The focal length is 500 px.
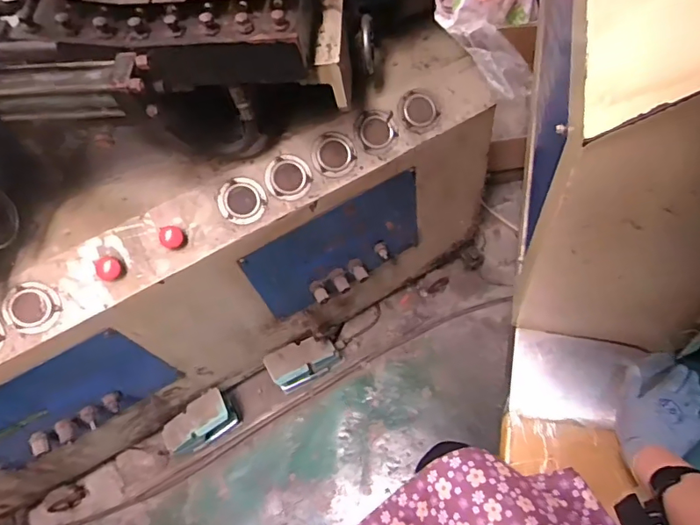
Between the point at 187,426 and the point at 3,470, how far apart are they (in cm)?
40.6

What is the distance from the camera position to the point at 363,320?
1586 millimetres

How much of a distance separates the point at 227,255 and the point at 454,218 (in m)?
0.625

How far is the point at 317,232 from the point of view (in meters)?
1.115

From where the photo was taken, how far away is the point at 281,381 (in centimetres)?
142.9

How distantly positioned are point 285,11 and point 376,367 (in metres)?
1.069

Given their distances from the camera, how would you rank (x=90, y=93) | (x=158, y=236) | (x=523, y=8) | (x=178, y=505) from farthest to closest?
(x=523, y=8) → (x=178, y=505) → (x=158, y=236) → (x=90, y=93)

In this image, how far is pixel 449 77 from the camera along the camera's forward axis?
1.055m

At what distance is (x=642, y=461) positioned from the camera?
57.3 centimetres

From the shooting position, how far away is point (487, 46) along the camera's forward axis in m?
1.626

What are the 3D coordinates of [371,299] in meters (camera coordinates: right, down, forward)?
(0.067, 0.114, 1.518)

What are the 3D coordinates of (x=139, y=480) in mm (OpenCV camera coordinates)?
(-598, 625, 1477)

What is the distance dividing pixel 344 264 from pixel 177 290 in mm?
420

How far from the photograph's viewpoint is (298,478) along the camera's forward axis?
1.425m

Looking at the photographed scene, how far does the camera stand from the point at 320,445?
1472 millimetres

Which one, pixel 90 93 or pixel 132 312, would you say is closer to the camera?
pixel 90 93

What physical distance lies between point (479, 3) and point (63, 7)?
132.3 cm

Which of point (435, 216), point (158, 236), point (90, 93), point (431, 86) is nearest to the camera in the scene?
point (90, 93)

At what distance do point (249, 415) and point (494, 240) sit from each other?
0.982 metres

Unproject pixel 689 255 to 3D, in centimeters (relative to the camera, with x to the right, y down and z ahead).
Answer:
(40.7, -0.8, 56.2)

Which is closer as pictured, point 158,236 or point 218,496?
point 158,236

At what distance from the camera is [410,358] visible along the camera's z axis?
150.6cm

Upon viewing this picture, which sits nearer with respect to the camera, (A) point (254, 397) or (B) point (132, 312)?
(B) point (132, 312)
